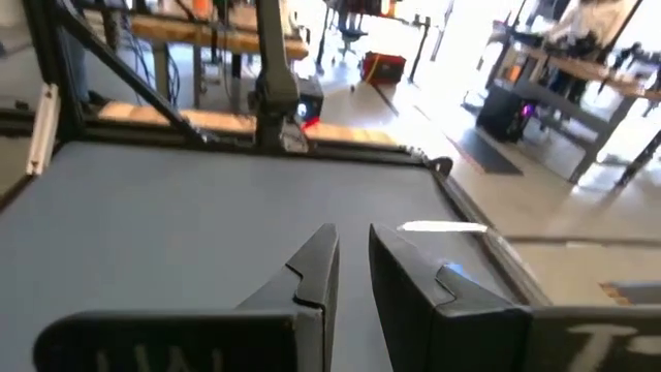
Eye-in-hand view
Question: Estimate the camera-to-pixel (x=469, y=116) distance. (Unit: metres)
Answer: 4.51 meters

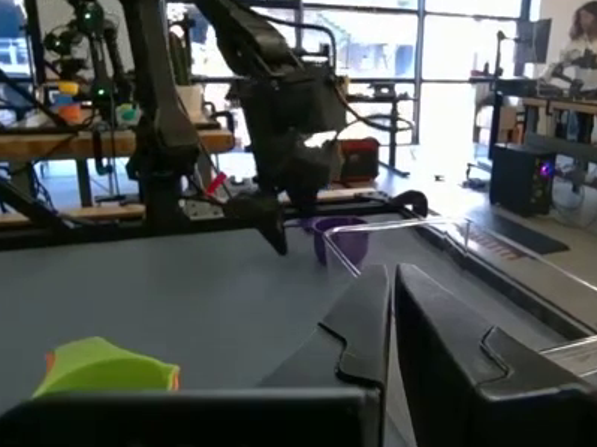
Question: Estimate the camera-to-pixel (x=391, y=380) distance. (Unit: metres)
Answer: 0.38 meters

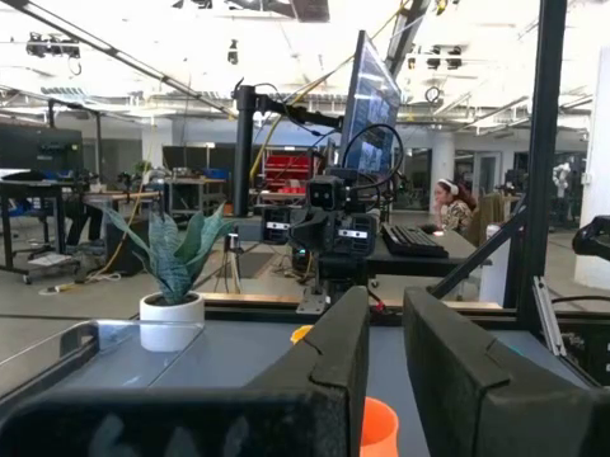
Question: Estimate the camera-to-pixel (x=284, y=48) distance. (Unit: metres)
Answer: 4.68 meters

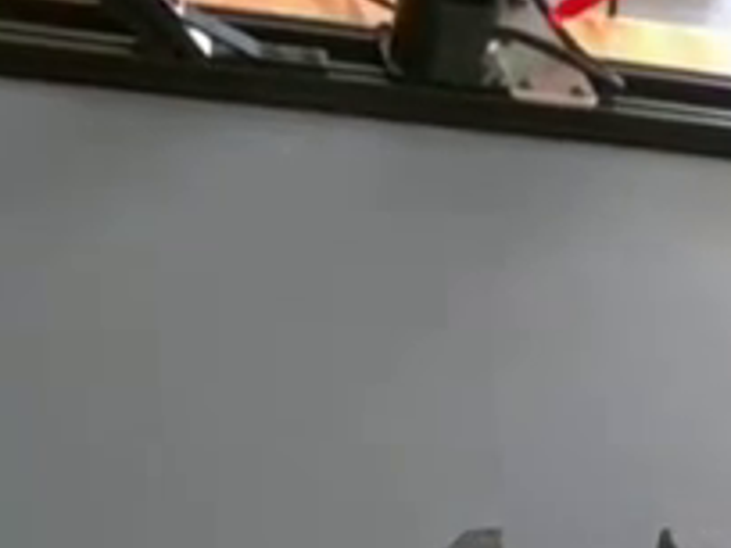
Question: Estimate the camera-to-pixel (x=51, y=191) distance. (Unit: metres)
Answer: 0.55 meters

